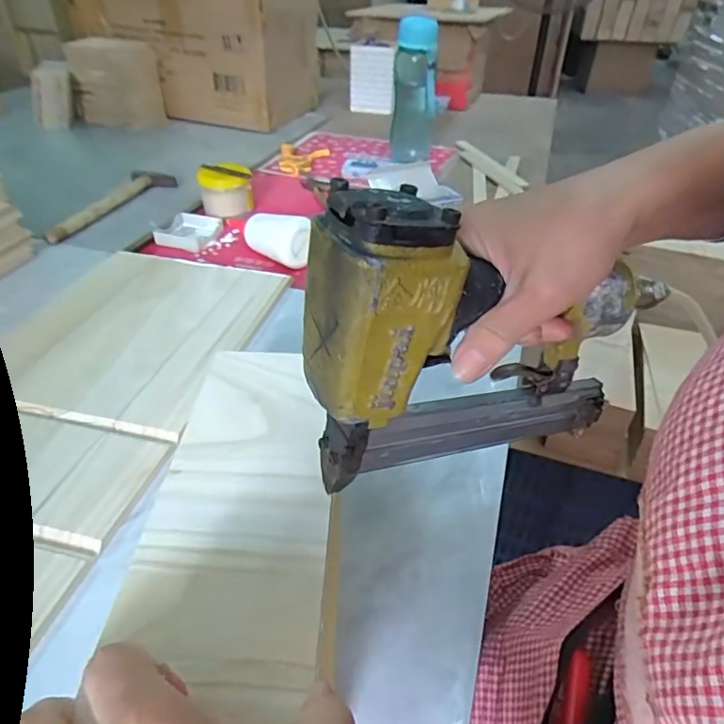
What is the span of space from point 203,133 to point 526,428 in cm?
98.1

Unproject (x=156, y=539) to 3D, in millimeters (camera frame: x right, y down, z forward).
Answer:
(-111, 95, 282)

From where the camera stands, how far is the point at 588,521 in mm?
856

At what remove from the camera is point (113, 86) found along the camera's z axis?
1.065 meters

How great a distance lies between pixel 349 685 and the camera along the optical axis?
0.283 m

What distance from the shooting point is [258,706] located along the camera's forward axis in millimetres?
222

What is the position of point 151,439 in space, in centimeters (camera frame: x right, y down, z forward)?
(-16.5, 6.1, 41.1)

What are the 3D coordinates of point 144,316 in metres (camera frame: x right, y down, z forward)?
(-0.223, -0.047, 0.538)

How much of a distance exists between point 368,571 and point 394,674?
2.43 inches

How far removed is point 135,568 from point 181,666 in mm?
59

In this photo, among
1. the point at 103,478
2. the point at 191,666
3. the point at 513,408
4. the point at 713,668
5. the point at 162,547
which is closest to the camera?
the point at 713,668

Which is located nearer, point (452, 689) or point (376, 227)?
point (376, 227)

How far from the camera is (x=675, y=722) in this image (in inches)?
5.23

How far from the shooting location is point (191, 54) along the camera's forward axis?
107.0 centimetres

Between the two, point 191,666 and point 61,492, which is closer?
point 191,666

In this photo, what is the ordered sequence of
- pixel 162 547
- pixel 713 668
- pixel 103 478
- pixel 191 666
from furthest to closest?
pixel 103 478, pixel 162 547, pixel 191 666, pixel 713 668

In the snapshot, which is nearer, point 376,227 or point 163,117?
point 376,227

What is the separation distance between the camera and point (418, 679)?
289mm

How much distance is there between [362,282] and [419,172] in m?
0.782

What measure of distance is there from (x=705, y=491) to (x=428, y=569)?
0.721 ft

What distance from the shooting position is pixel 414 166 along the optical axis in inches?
36.67

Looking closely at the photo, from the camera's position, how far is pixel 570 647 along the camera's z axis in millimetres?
274

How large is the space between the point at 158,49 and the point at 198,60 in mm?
91
